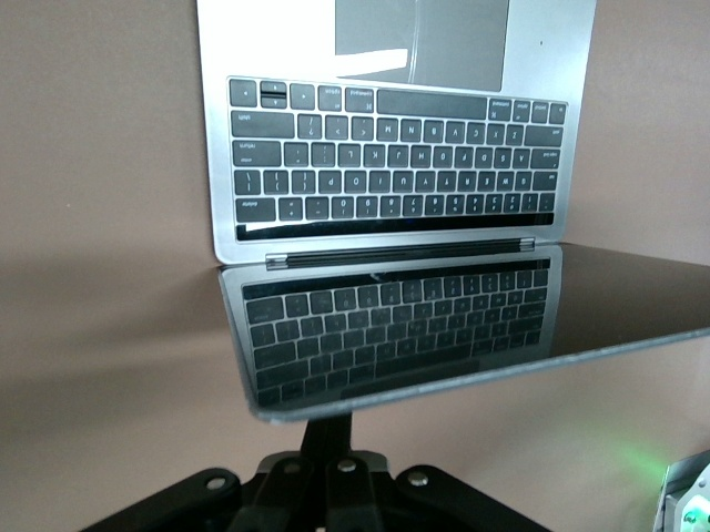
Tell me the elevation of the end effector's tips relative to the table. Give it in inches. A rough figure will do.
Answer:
around 6 inches
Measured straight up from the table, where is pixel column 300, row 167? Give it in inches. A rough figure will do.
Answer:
around 0 inches
